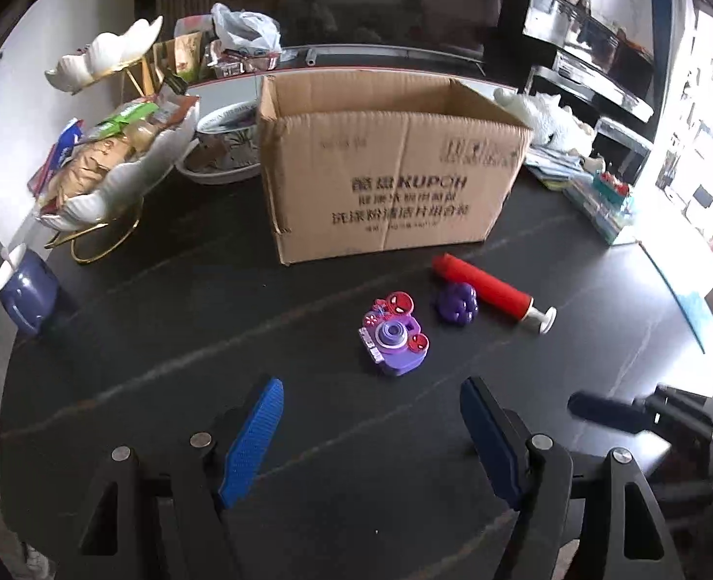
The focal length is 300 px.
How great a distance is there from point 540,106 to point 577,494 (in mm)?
630

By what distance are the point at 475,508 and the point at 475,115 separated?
1.239ft

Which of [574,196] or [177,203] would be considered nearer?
[177,203]

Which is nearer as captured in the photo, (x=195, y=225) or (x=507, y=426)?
(x=507, y=426)

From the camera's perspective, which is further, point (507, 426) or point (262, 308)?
point (262, 308)

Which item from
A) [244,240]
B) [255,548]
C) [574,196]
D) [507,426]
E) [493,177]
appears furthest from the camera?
[574,196]

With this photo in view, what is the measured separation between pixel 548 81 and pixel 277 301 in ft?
7.319

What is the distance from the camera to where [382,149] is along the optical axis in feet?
0.674

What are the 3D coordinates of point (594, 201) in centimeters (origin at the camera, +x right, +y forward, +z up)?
(39.5, 37.1, 15.5)

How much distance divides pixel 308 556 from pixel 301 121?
29.3 cm

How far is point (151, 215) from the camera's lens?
344 mm

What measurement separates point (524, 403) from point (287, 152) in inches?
10.72

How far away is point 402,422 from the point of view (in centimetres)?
20.6

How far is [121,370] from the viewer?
211 millimetres

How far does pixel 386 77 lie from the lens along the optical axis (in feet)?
0.902

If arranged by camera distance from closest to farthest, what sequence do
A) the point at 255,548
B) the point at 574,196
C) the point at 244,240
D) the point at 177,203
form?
the point at 255,548
the point at 244,240
the point at 177,203
the point at 574,196

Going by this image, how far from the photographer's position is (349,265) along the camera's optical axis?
0.970ft

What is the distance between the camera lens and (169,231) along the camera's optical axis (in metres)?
0.322

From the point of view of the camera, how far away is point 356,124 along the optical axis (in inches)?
7.26

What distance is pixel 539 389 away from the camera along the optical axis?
0.221 m

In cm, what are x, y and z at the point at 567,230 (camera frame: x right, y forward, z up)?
(31.6, 36.4, 9.3)

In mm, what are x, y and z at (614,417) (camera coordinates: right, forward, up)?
(147, 111, -71)

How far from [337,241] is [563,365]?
0.829 feet
